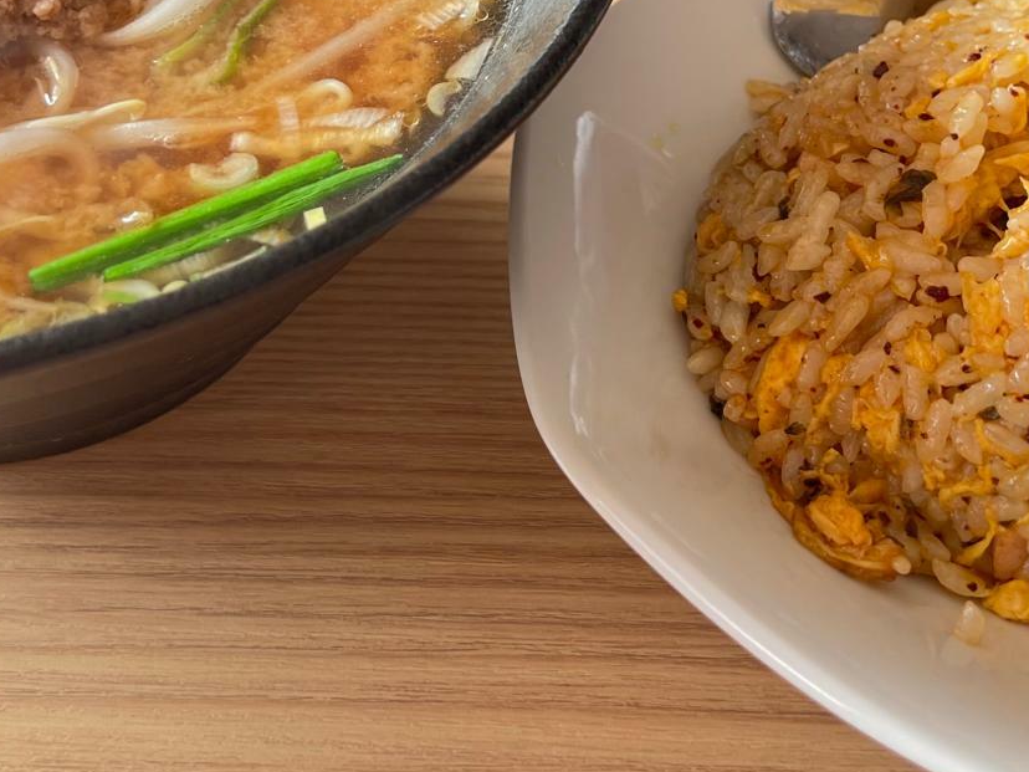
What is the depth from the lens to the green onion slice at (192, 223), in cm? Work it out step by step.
Edge pixels: (41, 293), (385, 157)
Physical size across the line of sight ≈ 5.3 cm
Apparent size = √((385 - 41)² + (293 - 157)²) = 370 px
Focal length ≈ 1990 px
Distance = focal length × physical size / apparent size = 1990 × 5.3 / 370 = 28.5 cm
